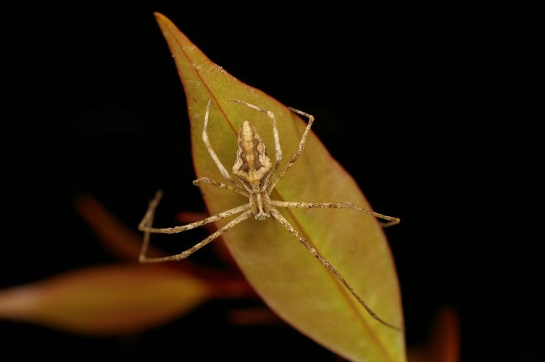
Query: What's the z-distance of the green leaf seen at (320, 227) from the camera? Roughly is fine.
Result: about 3 inches
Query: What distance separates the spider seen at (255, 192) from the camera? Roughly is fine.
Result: about 4 inches
